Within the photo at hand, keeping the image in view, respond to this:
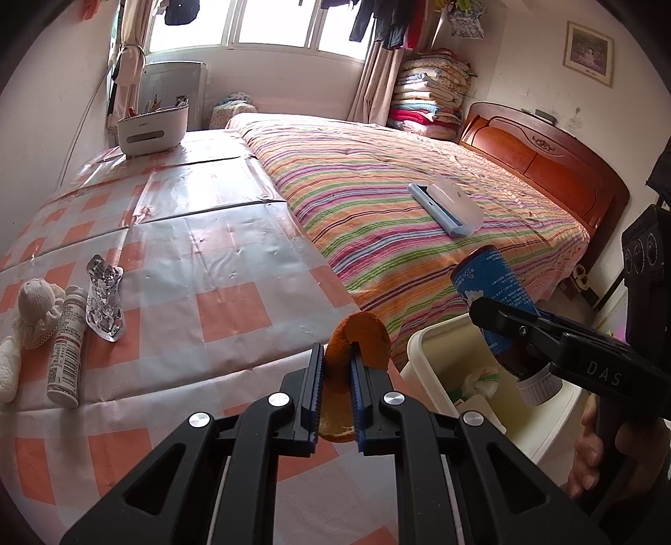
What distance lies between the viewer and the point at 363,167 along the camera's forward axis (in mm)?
551

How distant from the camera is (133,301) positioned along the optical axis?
0.604 feet

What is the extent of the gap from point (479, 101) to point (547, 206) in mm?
1540

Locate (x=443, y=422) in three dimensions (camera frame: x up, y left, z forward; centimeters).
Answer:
(-4.6, -3.6, 7.1)

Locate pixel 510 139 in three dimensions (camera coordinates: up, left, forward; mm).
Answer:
(1256, -1512, 1583)

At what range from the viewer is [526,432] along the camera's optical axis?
0.746 feet

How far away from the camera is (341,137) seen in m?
0.790

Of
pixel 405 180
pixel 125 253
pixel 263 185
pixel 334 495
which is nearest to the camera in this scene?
pixel 334 495

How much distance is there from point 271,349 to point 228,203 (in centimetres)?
24.8

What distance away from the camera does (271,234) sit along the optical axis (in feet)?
0.969

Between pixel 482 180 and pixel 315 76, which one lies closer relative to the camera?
pixel 482 180

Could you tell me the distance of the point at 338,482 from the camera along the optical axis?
0.398 feet

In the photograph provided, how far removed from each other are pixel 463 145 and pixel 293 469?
2.640 m

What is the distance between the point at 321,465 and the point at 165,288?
7.88 inches

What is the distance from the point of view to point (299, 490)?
114 millimetres

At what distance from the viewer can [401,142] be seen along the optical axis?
3.406ft

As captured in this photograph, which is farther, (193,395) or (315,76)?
(315,76)
